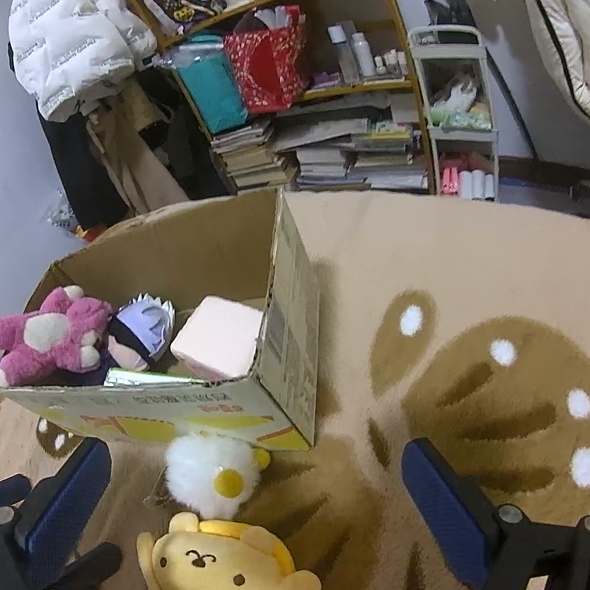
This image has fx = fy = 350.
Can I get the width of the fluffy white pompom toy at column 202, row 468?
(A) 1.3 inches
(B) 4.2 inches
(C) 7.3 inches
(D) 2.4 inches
(D) 2.4 inches
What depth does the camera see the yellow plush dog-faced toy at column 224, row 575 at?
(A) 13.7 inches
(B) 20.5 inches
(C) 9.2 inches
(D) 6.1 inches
(D) 6.1 inches
